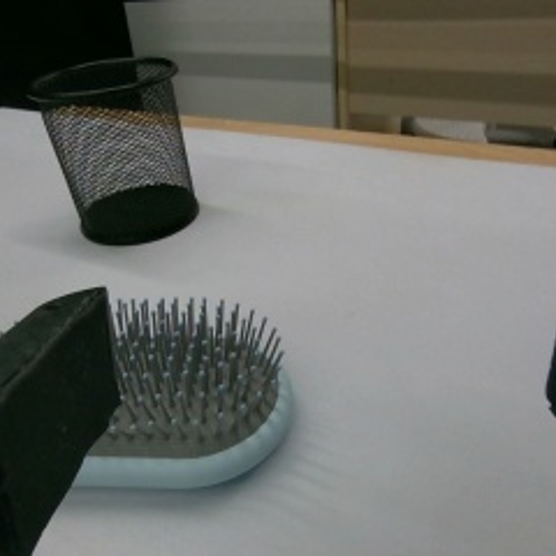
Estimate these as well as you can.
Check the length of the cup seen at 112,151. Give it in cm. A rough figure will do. 13 cm
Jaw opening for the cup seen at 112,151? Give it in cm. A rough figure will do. 8 cm
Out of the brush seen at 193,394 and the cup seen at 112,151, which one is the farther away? the cup
